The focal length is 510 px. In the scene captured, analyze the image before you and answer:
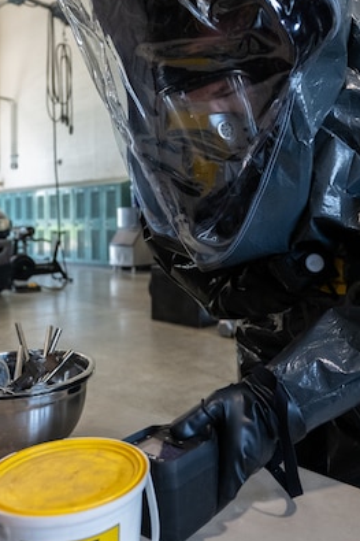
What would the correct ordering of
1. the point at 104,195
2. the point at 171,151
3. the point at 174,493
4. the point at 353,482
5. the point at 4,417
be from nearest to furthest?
the point at 174,493, the point at 4,417, the point at 171,151, the point at 353,482, the point at 104,195

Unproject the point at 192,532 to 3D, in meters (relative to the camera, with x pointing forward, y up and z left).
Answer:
(0.57, -0.28, -0.01)

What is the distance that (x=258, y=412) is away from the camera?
66cm

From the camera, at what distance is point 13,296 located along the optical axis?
5258 millimetres

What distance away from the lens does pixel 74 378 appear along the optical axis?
2.39 feet

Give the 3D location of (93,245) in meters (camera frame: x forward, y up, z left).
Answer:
(8.59, 0.45, 1.46)

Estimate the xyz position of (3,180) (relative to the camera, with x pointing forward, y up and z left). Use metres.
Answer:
(11.06, 2.03, 3.90)

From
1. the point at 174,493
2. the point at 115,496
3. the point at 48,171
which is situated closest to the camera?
the point at 115,496

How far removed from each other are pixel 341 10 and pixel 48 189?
9416 mm

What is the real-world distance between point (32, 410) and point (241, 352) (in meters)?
0.62

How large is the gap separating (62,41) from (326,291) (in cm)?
919

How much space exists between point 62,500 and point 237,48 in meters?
0.64

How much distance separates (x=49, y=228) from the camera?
958 centimetres

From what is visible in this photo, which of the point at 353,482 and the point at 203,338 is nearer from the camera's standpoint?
the point at 353,482

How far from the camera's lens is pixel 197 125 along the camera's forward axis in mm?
826

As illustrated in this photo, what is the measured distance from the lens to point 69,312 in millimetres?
4419

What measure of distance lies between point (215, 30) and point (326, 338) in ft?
1.60

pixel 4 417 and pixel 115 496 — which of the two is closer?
pixel 115 496

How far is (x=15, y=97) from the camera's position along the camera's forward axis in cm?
1042

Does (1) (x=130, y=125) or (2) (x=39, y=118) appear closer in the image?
(1) (x=130, y=125)

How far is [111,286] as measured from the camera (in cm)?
604

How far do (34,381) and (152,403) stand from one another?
1.66 m

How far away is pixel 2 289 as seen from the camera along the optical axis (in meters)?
5.19
